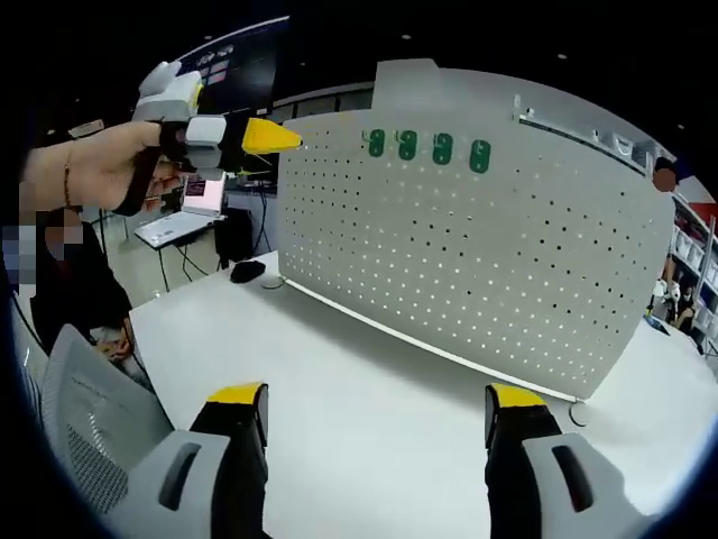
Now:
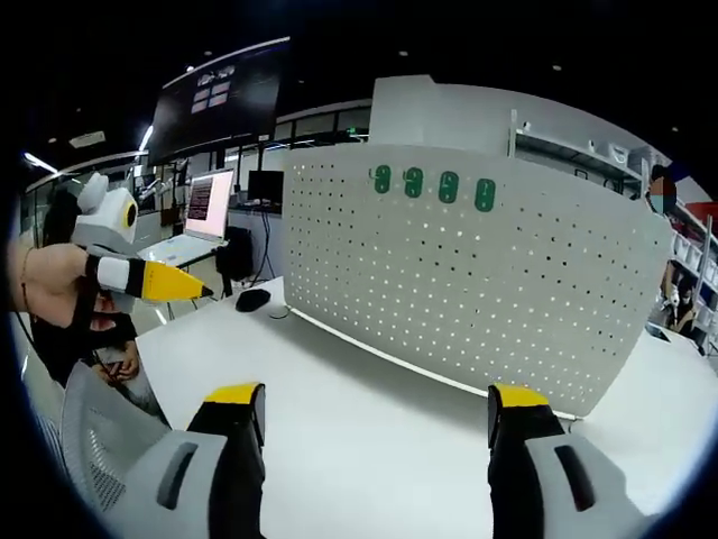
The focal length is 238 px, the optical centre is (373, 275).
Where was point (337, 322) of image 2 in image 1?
[330, 292]
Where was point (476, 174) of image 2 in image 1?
[470, 136]
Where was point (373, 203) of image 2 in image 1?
[366, 167]
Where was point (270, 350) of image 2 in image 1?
[262, 319]
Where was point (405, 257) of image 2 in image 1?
[399, 221]
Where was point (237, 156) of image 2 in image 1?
hidden
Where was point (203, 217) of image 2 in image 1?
[200, 193]
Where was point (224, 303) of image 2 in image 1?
[219, 275]
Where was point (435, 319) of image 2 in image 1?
[430, 285]
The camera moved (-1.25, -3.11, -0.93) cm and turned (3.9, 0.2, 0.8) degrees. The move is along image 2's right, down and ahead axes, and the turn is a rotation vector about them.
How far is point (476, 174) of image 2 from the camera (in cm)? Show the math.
In image 1: (470, 136)
Lens distortion: too large to triangulate
Estimated depth ≈ 27.0 cm
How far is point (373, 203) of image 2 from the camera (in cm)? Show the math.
In image 1: (366, 167)
Lens distortion: too large to triangulate
Estimated depth ≈ 36.3 cm
